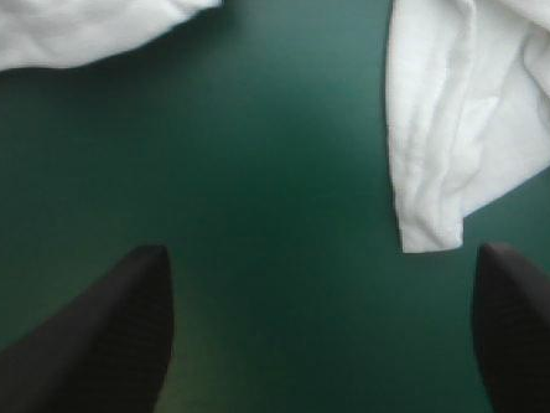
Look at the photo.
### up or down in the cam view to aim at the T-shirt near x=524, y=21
The gripper should go up.

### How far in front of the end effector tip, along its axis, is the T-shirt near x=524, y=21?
126 mm more.

